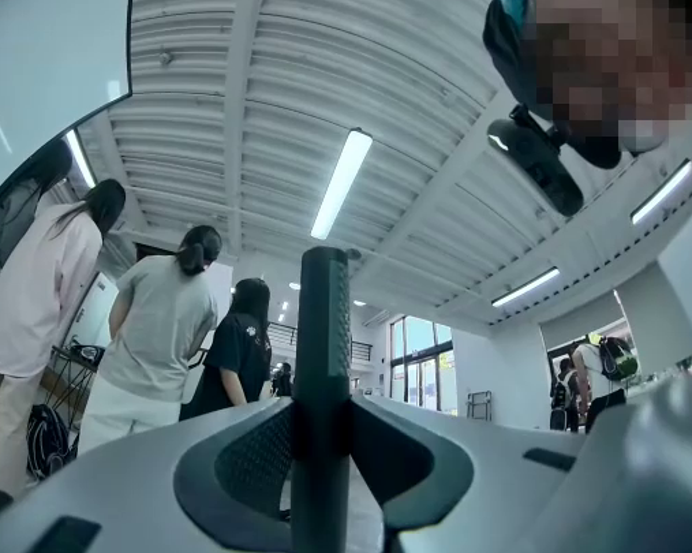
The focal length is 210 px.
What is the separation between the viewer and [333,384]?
0.293ft

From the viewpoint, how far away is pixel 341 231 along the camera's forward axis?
2494mm

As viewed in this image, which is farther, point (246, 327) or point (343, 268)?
point (246, 327)

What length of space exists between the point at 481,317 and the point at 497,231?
2.45 meters

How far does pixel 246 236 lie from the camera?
2.65 meters

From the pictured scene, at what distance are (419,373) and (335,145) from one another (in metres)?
5.14

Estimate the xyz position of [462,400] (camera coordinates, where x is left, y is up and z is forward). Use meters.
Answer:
(-2.738, -2.735, 3.953)

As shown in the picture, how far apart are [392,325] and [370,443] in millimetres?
5552

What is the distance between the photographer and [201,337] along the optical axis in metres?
0.70

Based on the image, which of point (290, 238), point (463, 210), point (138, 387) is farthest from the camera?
point (290, 238)

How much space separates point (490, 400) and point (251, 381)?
4.85m

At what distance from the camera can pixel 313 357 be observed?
91 mm

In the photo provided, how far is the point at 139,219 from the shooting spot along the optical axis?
2149mm

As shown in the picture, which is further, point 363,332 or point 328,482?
point 363,332

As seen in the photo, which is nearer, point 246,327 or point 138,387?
point 138,387

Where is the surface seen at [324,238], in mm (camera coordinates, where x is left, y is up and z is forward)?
(223, 401, 2133)

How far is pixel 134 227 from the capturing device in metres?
2.18

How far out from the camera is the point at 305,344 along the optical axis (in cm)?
9.2

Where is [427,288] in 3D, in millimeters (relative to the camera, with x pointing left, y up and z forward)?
(-1356, -186, 3342)

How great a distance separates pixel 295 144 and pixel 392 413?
6.764 ft

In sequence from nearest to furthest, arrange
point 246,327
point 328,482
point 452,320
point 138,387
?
point 328,482, point 138,387, point 246,327, point 452,320

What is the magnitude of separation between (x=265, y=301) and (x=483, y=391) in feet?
16.08

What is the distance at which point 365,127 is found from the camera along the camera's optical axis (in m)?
1.53
